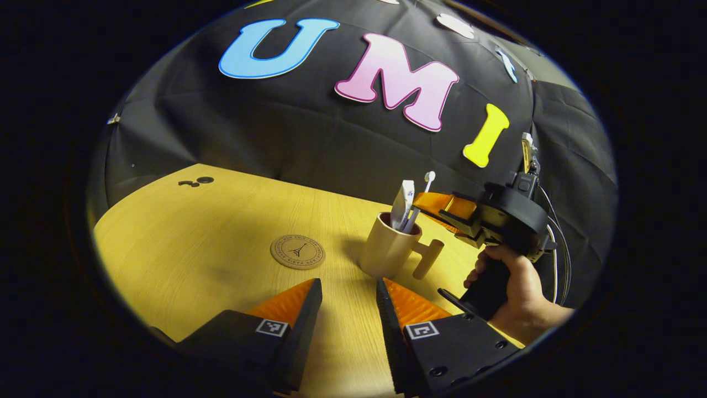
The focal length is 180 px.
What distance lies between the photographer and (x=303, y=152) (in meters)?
0.489

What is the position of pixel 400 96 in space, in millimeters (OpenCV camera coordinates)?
(135, -344, 405)

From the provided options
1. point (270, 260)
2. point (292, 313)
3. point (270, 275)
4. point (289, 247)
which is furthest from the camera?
point (289, 247)

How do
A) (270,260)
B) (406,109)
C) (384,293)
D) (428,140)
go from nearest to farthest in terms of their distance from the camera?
(384,293) < (270,260) < (406,109) < (428,140)

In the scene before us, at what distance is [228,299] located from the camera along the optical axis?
5.44 inches

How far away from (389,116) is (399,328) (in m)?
0.523

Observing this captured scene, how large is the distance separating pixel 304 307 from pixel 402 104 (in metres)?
0.548

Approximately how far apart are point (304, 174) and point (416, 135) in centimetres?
38.0

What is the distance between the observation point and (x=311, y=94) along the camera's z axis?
375 mm

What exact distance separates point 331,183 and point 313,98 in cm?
31.2

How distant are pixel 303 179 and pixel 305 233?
278 millimetres

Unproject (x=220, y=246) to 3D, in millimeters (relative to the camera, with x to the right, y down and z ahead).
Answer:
(-206, 77, 210)

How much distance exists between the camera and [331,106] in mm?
406

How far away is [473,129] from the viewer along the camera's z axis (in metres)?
0.482

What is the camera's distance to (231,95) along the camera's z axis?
12.58 inches

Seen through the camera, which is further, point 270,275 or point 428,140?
point 428,140

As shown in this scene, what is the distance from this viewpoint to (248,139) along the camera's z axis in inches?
16.83

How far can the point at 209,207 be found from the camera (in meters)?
0.280

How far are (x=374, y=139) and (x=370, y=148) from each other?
0.034 m

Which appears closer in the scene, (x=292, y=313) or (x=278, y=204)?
(x=292, y=313)

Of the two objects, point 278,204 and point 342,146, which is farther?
point 342,146

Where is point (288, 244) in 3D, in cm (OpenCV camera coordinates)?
(-11.1, 8.1, 28.1)

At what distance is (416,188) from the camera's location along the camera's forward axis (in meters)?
0.614
